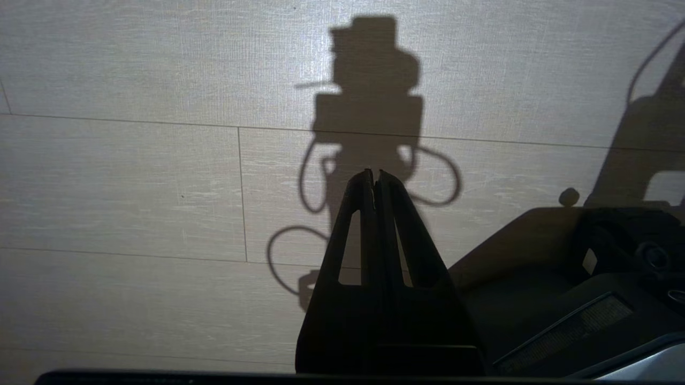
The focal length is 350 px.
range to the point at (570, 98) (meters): 0.409
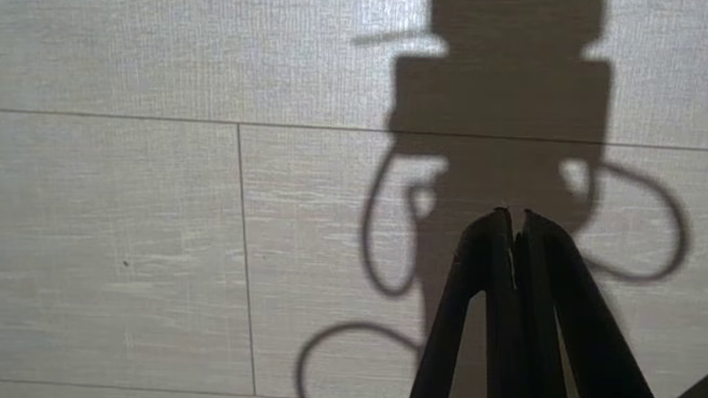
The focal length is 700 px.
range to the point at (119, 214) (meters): 0.481
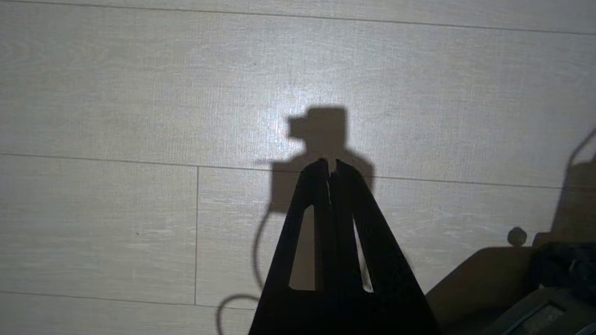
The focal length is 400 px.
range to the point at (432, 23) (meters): 0.506
